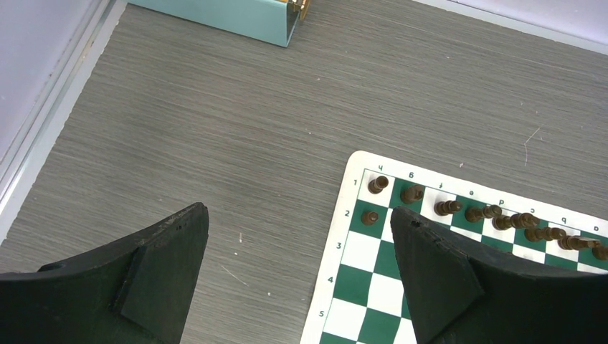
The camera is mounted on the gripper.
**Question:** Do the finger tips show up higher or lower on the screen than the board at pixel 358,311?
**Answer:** higher

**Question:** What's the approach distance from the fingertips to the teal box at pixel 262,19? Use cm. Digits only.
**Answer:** 27.6

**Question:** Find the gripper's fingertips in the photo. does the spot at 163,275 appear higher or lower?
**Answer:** lower

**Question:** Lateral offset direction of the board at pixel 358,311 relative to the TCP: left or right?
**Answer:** right

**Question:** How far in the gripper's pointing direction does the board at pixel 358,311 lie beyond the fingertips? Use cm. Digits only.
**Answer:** 1.6

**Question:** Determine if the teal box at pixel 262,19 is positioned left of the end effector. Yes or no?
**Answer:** yes

